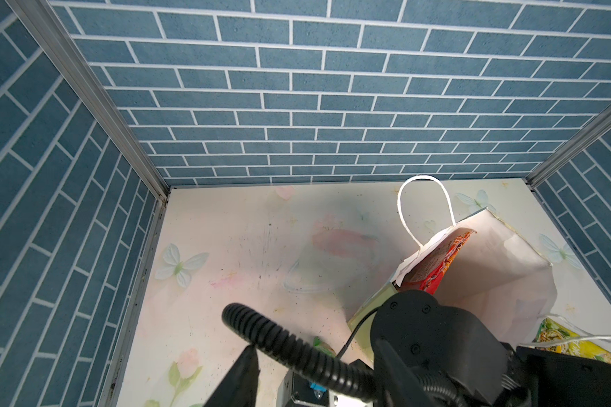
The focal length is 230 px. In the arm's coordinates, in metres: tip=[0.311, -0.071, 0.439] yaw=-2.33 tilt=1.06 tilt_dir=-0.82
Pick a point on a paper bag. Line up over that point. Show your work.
Paper bag: at (496, 268)
Spot straight below the gripper: (316, 346)
Offset right in the image ~ 0.327 m
Offset up in the image ~ 0.135 m
Image right, in the arm's axes = (cos(yaw), sin(yaw)) = (cos(-2.33), sin(-2.33)) = (-0.688, -0.725)
Image up, in the arm's axes = (-sin(yaw), cos(yaw)) = (0.725, -0.688)
Move = offset right * image right + offset up * image up = 0.327 * (-0.688, -0.725) + 0.135 * (0.725, -0.688) = (-0.127, -0.330) m
New position = tip + move = (0.311, -0.071) + (-0.127, -0.330) = (0.184, -0.401) m
Distance to move = sqrt((-0.127)**2 + (-0.330)**2) = 0.354 m
Lined up already (within 0.02 m)? 0.354 >= 0.02, so no
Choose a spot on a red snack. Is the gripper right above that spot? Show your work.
Red snack: at (441, 264)
Spot straight below the gripper: (316, 346)
Offset right in the image ~ 0.223 m
Offset up in the image ~ 0.133 m
Image right, in the arm's axes = (cos(yaw), sin(yaw)) = (cos(-2.33), sin(-2.33)) = (-0.688, -0.725)
Image up, in the arm's axes = (-sin(yaw), cos(yaw)) = (0.725, -0.688)
Move = offset right * image right + offset up * image up = 0.223 * (-0.688, -0.725) + 0.133 * (0.725, -0.688) = (-0.057, -0.253) m
New position = tip + move = (0.311, -0.071) + (-0.057, -0.253) = (0.254, -0.324) m
Distance to move = sqrt((-0.057)**2 + (-0.253)**2) = 0.259 m
Lined up (within 0.02 m)? 0.259 >= 0.02, so no
